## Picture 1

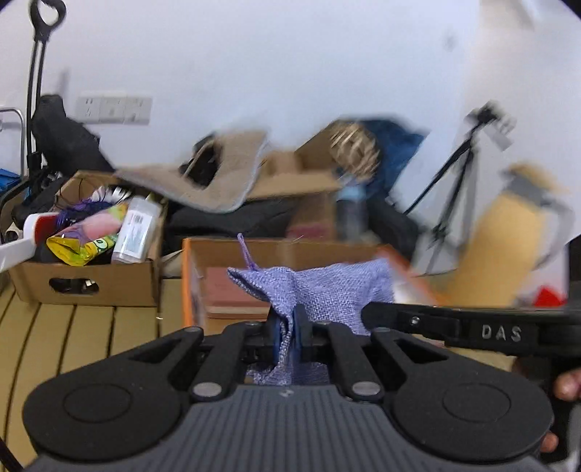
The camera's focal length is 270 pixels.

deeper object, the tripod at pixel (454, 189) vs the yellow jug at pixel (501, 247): The tripod
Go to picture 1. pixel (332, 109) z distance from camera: 88cm
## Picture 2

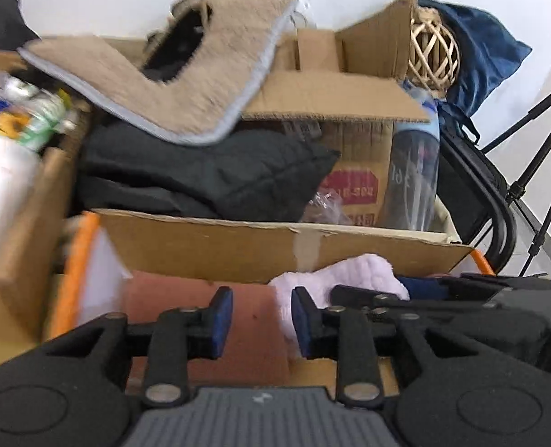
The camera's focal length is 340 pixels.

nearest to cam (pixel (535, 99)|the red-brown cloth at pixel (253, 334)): The red-brown cloth at pixel (253, 334)
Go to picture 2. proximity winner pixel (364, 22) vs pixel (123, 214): Pixel (123, 214)
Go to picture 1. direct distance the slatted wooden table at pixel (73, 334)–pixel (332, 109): 97cm
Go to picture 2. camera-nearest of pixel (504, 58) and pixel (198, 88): Pixel (198, 88)
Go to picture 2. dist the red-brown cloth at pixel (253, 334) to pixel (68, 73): 28cm
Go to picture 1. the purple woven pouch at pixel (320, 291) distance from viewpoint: 16cm
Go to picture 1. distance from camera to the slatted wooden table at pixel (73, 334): 23cm
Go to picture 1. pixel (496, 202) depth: 35cm
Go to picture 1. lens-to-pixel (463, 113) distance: 109cm
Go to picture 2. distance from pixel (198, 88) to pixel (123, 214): 16cm
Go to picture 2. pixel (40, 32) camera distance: 48cm
